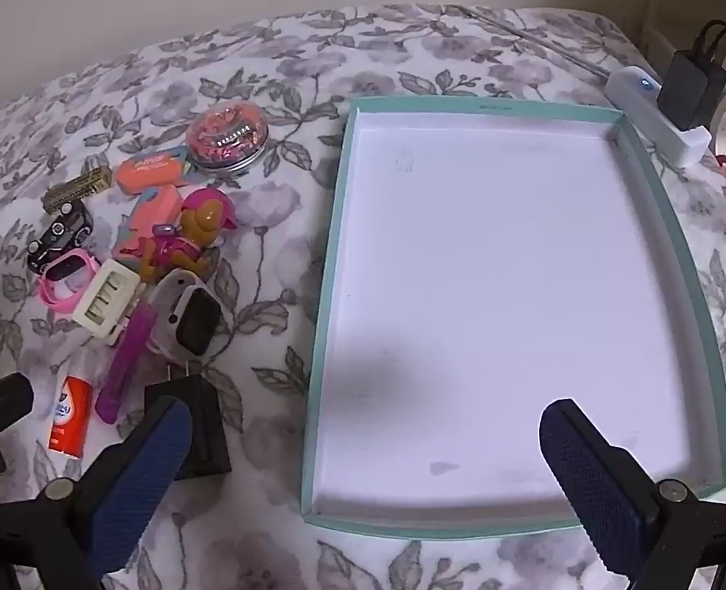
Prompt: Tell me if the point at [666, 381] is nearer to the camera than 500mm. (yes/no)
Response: Yes.

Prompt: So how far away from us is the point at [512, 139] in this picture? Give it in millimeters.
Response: Approximately 308mm.

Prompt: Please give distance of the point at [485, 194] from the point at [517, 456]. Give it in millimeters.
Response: Approximately 177mm.

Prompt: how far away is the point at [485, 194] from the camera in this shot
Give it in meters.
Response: Approximately 0.283m.

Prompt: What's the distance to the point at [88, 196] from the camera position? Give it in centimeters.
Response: Approximately 33.6cm.

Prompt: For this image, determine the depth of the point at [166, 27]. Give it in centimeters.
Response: Approximately 47.9cm.

